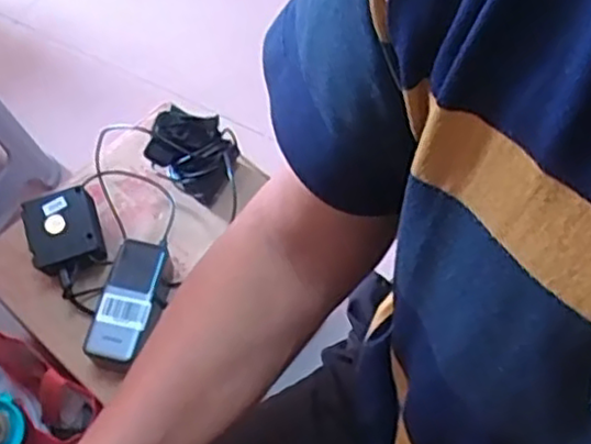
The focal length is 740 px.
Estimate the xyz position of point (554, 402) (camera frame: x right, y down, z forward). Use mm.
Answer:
(104, 73, 299)

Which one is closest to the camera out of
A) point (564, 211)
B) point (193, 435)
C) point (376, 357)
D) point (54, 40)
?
point (564, 211)

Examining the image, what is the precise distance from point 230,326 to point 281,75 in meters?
0.144

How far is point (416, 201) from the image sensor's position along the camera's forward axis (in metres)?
0.314

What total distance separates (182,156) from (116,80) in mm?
605

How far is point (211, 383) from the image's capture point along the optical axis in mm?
417

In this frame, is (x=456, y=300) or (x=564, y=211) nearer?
(x=564, y=211)

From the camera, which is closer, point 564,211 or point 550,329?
point 564,211

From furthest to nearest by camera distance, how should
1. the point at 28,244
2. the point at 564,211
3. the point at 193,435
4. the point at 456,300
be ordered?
the point at 28,244 → the point at 193,435 → the point at 456,300 → the point at 564,211

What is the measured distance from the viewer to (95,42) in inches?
53.09

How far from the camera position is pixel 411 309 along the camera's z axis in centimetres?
37.1

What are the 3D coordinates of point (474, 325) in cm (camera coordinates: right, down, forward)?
(7.6, 4.4, 31.7)

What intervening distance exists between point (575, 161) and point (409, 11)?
0.081 m

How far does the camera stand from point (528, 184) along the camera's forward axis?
0.853ft

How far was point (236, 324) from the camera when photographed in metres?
0.421

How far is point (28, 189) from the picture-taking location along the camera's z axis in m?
1.087

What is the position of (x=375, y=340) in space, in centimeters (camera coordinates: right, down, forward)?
(5.8, 8.7, 54.4)

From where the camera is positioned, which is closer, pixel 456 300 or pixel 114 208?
pixel 456 300

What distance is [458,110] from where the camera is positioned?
26.9 cm

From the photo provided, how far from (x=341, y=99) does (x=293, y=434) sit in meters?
0.301

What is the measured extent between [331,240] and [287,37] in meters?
0.115

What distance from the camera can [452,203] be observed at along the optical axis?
0.298 metres

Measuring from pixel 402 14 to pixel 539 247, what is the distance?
0.322 feet
